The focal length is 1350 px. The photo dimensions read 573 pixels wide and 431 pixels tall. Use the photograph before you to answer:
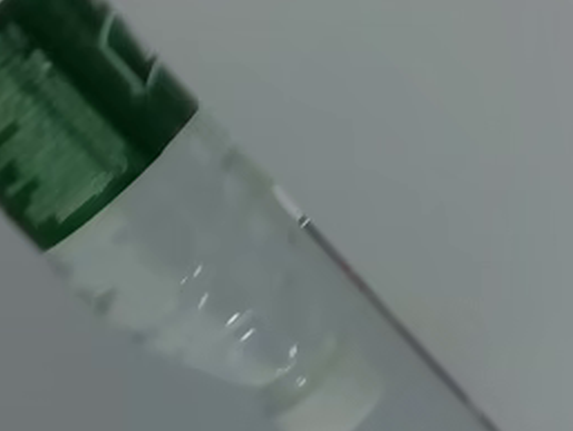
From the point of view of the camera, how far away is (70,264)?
1.176 feet

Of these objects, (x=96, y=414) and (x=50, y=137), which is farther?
(x=96, y=414)

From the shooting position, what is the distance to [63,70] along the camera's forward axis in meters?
0.342

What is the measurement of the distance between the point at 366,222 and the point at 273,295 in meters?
0.626

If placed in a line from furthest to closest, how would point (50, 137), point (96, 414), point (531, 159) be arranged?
point (531, 159), point (96, 414), point (50, 137)

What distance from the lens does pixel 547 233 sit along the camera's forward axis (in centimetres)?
95.5

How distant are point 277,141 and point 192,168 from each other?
626mm

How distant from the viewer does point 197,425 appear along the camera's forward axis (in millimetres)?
831

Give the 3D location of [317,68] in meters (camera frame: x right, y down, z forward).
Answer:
(0.022, -0.102, 0.942)

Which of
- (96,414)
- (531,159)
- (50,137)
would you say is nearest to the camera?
(50,137)

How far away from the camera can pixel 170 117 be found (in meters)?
0.354

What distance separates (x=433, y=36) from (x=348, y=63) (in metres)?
0.063

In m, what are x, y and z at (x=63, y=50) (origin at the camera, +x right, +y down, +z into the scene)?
(-0.055, -0.041, 0.343)

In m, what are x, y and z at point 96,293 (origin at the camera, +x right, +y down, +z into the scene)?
(-0.050, 0.021, 0.362)

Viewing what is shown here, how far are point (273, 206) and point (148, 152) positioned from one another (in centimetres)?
4.3

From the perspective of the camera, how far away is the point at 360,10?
0.912m

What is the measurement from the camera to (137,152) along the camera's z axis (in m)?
0.347

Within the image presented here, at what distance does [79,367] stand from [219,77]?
0.877 ft

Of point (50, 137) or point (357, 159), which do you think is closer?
point (50, 137)

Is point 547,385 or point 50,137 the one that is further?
point 547,385

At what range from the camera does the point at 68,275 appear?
364 millimetres

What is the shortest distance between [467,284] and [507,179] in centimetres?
9.4

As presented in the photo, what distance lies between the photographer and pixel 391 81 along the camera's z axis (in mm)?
931
